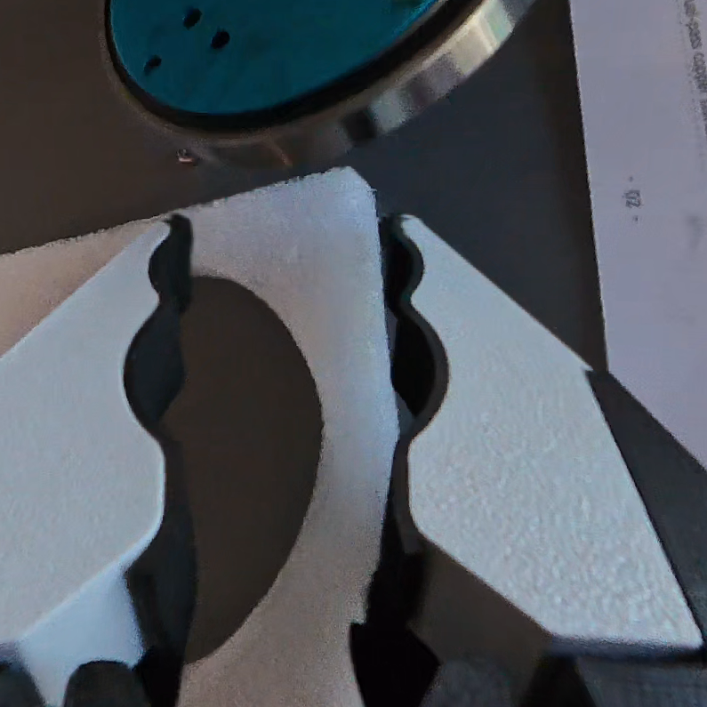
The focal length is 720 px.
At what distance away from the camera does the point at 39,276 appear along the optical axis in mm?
203

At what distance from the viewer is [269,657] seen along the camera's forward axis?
0.149 m

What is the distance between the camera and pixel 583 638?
6.8cm

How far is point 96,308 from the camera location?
10.3cm

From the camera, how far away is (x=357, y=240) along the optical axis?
0.164 m

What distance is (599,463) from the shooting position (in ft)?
0.277

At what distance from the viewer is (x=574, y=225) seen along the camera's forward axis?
0.147m

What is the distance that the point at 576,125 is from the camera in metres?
0.152

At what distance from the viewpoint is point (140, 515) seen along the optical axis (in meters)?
0.075
